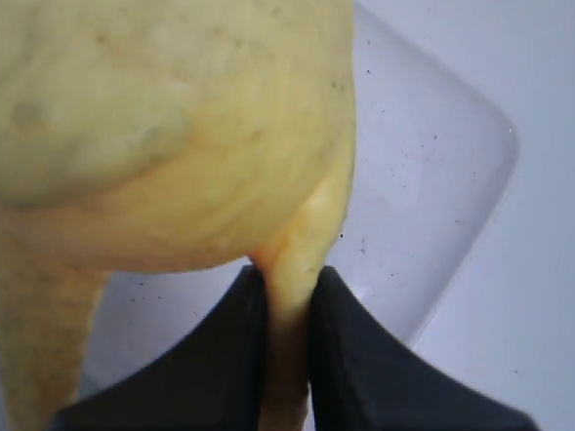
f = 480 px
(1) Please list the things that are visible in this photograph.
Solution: A yellow object, a pale tray-like item with a rounded corner and dark gripper fingers are visible.
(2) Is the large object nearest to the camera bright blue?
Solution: No, it is yellow.
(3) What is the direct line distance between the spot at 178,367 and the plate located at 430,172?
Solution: 22.9 cm.
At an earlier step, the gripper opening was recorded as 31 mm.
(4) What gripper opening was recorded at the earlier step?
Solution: 31 mm
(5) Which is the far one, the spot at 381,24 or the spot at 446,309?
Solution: The spot at 381,24.
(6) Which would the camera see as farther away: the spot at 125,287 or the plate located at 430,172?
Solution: The plate located at 430,172.
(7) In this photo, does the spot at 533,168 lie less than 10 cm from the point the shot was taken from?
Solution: No.
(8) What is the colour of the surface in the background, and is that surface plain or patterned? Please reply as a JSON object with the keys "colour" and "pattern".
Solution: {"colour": "white", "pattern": "plain"}
